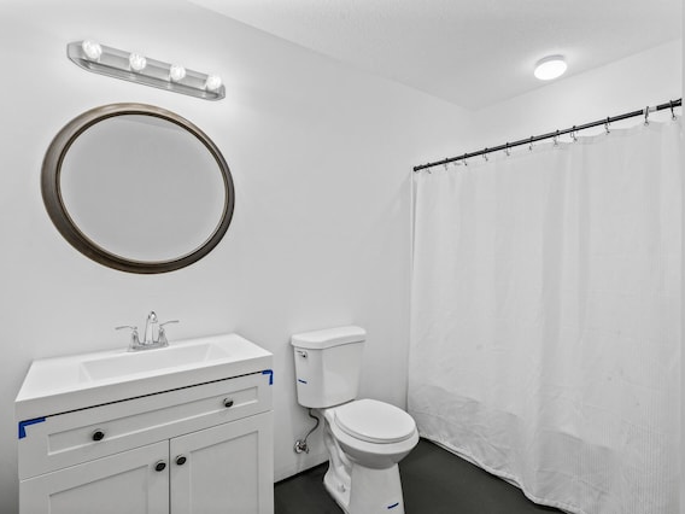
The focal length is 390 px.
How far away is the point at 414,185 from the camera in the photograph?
2780mm

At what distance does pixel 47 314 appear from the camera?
1590mm

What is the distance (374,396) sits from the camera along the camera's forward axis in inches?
103

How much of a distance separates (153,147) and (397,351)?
1961 mm

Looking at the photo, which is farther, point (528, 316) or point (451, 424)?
point (451, 424)

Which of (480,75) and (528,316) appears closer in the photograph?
(528,316)

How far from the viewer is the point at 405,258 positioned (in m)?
2.78

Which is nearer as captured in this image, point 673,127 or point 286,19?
point 673,127

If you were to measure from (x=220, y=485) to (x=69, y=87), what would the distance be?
1715mm

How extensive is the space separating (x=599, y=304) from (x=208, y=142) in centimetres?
204

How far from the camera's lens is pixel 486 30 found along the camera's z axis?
2044mm

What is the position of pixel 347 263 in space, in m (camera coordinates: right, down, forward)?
(0.04, 0.04, 2.46)

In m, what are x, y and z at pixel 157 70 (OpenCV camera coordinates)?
(-0.84, -0.84, 1.77)

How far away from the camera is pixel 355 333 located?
225cm

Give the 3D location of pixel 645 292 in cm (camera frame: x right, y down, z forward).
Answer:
(132, 16, 166)

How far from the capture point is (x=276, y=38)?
2146 millimetres

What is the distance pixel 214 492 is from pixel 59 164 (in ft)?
4.71

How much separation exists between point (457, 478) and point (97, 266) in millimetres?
2167

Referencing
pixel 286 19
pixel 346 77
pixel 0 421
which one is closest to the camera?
pixel 0 421

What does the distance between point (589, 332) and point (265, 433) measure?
1576mm

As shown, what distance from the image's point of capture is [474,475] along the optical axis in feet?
7.32

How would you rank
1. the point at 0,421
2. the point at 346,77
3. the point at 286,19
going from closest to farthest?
the point at 0,421 < the point at 286,19 < the point at 346,77

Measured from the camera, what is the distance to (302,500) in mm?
2021
